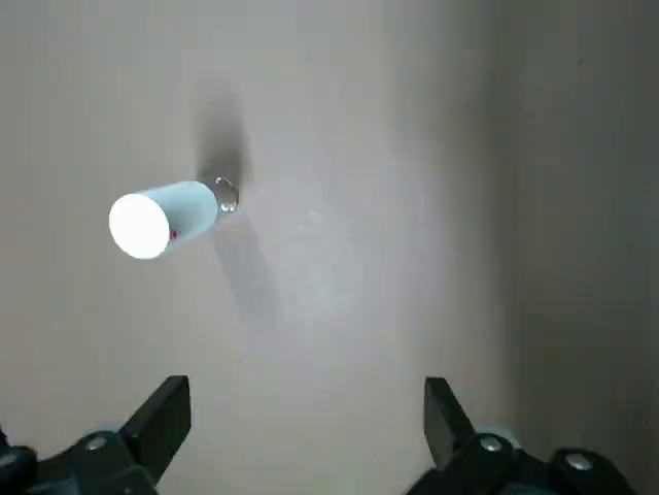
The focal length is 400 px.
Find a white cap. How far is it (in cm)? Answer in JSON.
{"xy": [138, 221], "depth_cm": 36.4}
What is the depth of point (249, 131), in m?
0.502
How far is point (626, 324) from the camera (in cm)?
51.2
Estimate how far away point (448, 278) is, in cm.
52.4
